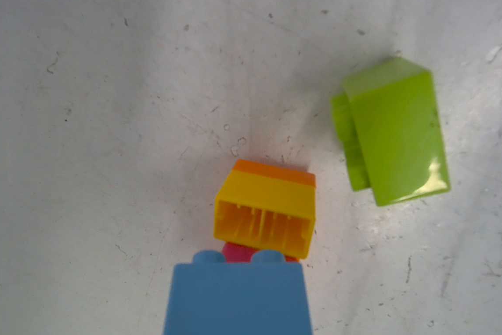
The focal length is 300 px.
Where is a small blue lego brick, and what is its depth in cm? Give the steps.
Position in the image: (251, 292)
Edges: (163, 333), (312, 330)
Size in pixels = √((312 - 163)² + (333 - 330)²) = 149 px
Physical size ≈ 3.0 cm
Depth = focal length × physical size / size in pixels = 300 × 3.0 / 149 = 6.0 cm
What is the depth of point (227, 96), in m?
0.109
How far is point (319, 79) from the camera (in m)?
0.101
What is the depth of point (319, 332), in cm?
14.7
